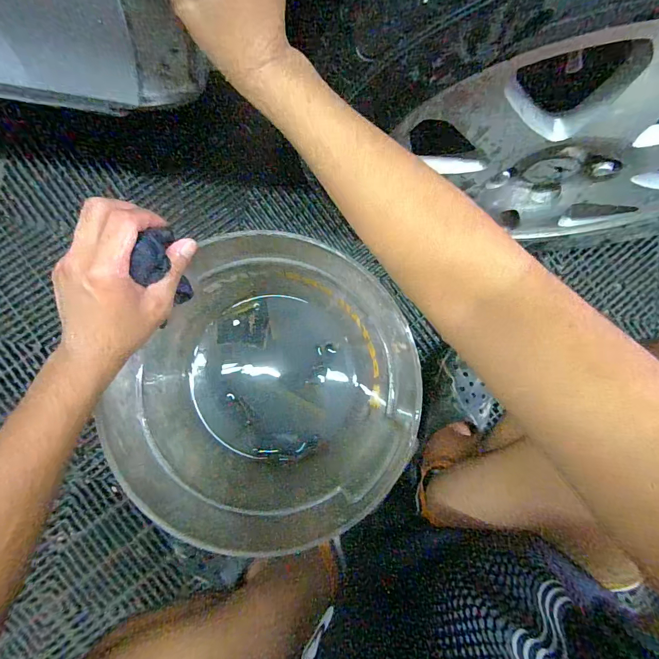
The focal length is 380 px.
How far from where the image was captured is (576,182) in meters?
0.457

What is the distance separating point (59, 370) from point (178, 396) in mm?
235

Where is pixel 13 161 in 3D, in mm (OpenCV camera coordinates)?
(-517, -275, 626)

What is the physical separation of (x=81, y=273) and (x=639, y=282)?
0.902 meters

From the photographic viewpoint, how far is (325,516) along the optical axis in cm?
38.9

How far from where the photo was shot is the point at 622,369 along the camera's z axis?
199 millimetres

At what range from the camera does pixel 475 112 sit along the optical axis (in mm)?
340

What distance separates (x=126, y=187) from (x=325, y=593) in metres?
0.666

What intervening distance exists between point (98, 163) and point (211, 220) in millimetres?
202

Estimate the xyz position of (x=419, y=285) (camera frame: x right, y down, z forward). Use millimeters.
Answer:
(65, -32, 277)

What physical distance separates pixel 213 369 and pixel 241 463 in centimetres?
14.9

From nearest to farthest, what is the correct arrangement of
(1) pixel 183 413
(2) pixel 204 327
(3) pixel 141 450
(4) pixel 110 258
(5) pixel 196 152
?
(4) pixel 110 258 < (3) pixel 141 450 < (1) pixel 183 413 < (2) pixel 204 327 < (5) pixel 196 152

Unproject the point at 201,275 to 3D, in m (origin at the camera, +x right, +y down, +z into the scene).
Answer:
(-0.151, -0.064, 0.451)

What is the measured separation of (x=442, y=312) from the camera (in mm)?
271

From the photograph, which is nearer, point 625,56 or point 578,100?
point 625,56

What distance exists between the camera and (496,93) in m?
0.316

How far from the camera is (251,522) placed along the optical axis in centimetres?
39.3

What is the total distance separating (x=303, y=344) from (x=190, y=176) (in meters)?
0.353

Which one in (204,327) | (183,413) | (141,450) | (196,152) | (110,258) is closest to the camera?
(110,258)

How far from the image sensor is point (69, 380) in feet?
0.970

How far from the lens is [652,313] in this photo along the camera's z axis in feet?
2.366

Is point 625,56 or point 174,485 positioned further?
point 174,485
